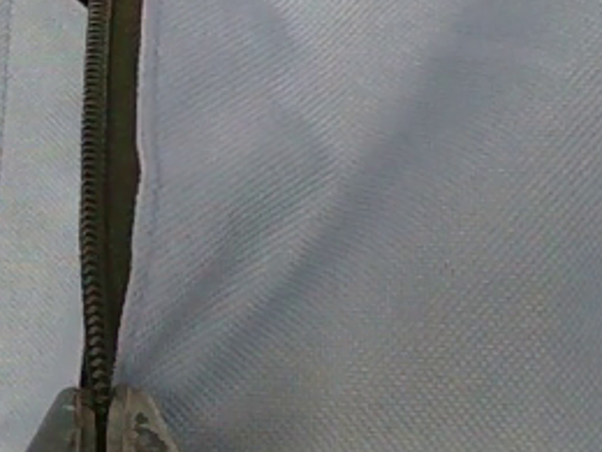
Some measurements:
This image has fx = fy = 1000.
Input: Find the distance between the spot at (x=385, y=200) and the camera. I need it in inches. No need to be exact.
Output: ~8in
Input: How far does the camera sit from the spot at (x=482, y=144), in inches? No need to be exact.
Output: ~8in
Input: What's the z-distance of the spot at (x=529, y=274) from the camera, in inches? No need to be exact.
Output: ~8in
Input: Let me know the depth of the spot at (x=1, y=45). I need it in inches. No need to be exact.
Output: ~9in
